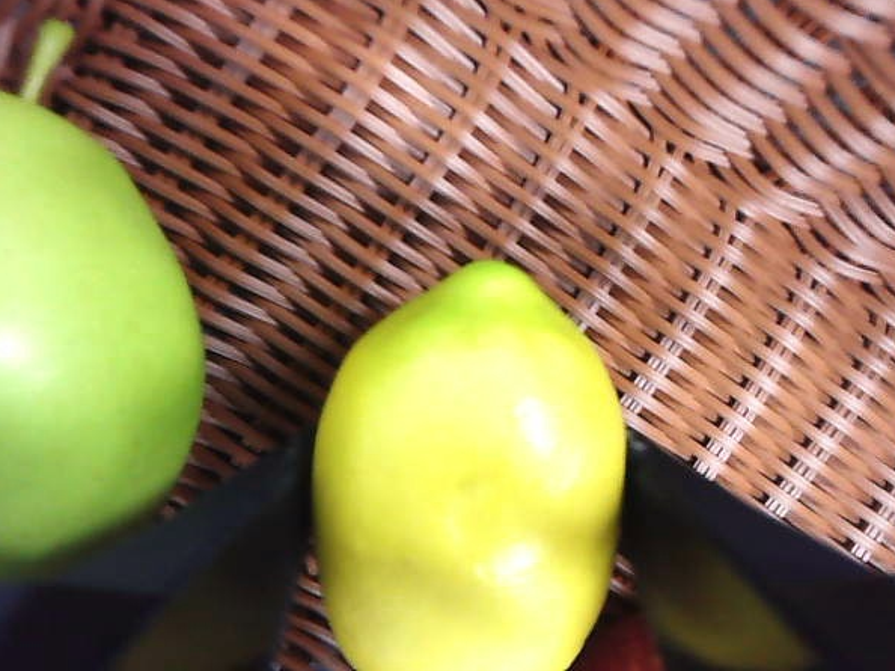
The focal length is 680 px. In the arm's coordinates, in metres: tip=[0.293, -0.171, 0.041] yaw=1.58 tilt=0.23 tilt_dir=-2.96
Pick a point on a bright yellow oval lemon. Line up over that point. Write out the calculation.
Bright yellow oval lemon: pixel (467, 469)
Spot straight below the gripper: (464, 448)
Offset right in the picture ≈ 0.002 m
Offset up in the picture ≈ 0.008 m (as if seen from straight overhead; perspective puts the point's pixel below the landing spot)
Picture right, in the arm's axes = (cos(yaw), sin(yaw)) = (cos(1.58), sin(1.58)) = (-0.009, 1.000)
Picture up, in the arm's axes = (-sin(yaw), cos(yaw)) = (-1.000, -0.009)
Move = offset right · picture right + offset up · picture up = 0.002 · (-0.009, 1.000) + 0.008 · (-1.000, -0.009) = (-0.008, 0.002) m
Goal = tip + move = (0.293, -0.171) + (-0.008, 0.002) = (0.285, -0.169) m
Distance to move = √((-0.008)² + 0.002²) = 0.008 m
Lined up before the move (within 0.02 m)? 0.008 < 0.02, so yes
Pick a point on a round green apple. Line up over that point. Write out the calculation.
Round green apple: pixel (71, 323)
Spot straight below the gripper: (464, 448)
Offset right in the picture ≈ -0.053 m
Offset up in the picture ≈ 0.029 m
Picture right, in the arm's axes = (cos(yaw), sin(yaw)) = (cos(1.58), sin(1.58)) = (-0.009, 1.000)
Picture up, in the arm's axes = (-sin(yaw), cos(yaw)) = (-1.000, -0.009)
Move = offset right · picture right + offset up · picture up = -0.053 · (-0.009, 1.000) + 0.029 · (-1.000, -0.009) = (-0.029, -0.053) m
Goal = tip + move = (0.293, -0.171) + (-0.029, -0.053) = (0.264, -0.224) m
Distance to move = √((-0.029)² + (-0.053)²) = 0.060 m
Lined up before the move (within 0.02 m)? 0.060 ≥ 0.02, so no
